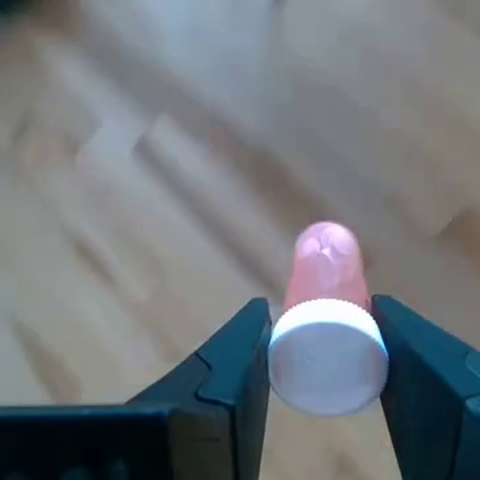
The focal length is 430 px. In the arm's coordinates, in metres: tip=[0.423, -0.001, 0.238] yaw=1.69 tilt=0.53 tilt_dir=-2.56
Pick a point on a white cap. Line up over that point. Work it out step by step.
White cap: pixel (328, 359)
Going straight down, the gripper lands at: (323, 313)
Offset right in the picture ~ 0.005 m
Offset up in the picture ~ -0.008 m
Picture right, in the arm's axes = (cos(yaw), sin(yaw)) = (cos(1.69), sin(1.69)) = (-0.119, 0.993)
Picture up, in the arm's axes = (-sin(yaw), cos(yaw)) = (-0.993, -0.119)
Move = offset right * picture right + offset up * picture up = 0.005 * (-0.119, 0.993) + (-0.008) * (-0.993, -0.119) = (0.007, 0.006) m
Goal = tip + move = (0.423, -0.001) + (0.007, 0.006) = (0.430, 0.005) m
Length of the move = sqrt(0.007**2 + 0.006**2) = 0.009 m
Already lined up (within 0.02 m)? 0.009 < 0.02, so yes
